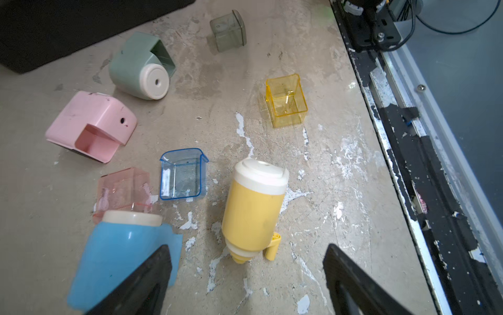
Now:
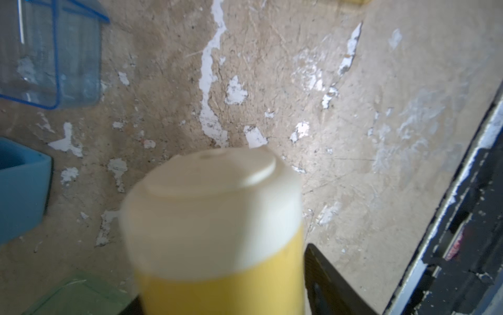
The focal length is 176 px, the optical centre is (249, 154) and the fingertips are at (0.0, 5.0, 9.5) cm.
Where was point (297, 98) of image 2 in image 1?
[293, 160]
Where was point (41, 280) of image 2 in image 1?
out of view
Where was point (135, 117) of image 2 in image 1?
[222, 196]
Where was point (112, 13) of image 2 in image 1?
[208, 157]
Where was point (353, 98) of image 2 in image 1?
[316, 152]
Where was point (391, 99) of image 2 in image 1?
[333, 146]
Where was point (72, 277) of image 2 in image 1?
out of view
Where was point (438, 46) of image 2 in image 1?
[338, 123]
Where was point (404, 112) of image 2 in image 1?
[342, 149]
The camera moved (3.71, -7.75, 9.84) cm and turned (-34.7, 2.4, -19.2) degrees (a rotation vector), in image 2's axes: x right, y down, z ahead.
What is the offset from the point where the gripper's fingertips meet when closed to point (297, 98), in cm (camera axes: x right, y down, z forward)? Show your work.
Same point in image 1: (293, 160)
Lens distortion: small, but non-square pixels can throw off triangulation
Depth by eye ≈ 10.9 cm
Right of the camera ≈ 2.9 cm
Down from the camera ≈ -3.3 cm
From the fingertips = (right, down, depth) − fingertips = (2.9, -3.3, 10.9) − (0.0, 5.0, 9.5) = (2.9, -8.3, 1.4) cm
Between the fingers? no
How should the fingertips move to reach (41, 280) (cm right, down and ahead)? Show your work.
Same point in image 1: out of view, so can't triangulate
Depth by eye ≈ 13.8 cm
Right of the camera ≈ -16.3 cm
Down from the camera ≈ 9.2 cm
From the fingertips = (right, down, depth) − fingertips = (-16.3, 9.2, 13.8) − (0.0, 5.0, 9.5) = (-16.3, 4.2, 4.3) cm
Between the fingers? no
